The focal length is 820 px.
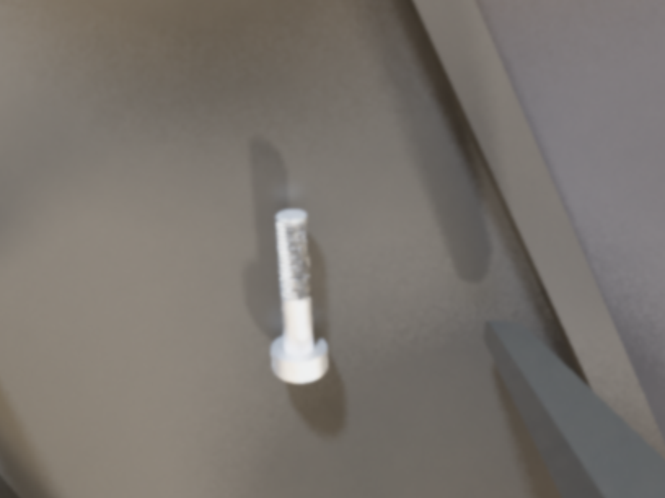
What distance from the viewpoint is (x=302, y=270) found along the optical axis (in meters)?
0.133

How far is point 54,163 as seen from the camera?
0.128 meters

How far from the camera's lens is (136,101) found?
0.125m

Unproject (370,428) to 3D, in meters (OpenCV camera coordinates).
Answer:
(0.007, 0.034, 0.156)

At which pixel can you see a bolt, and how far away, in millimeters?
(299, 340), 138 millimeters

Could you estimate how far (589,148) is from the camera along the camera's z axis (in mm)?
139

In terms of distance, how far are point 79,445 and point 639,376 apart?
0.346 ft

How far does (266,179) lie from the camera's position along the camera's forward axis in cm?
13.3

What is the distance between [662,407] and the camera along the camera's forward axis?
164 millimetres

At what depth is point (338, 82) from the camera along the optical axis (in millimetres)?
127

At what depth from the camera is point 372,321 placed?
14.6 centimetres

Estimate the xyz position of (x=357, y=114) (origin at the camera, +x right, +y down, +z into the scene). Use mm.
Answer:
(4, -21, 130)
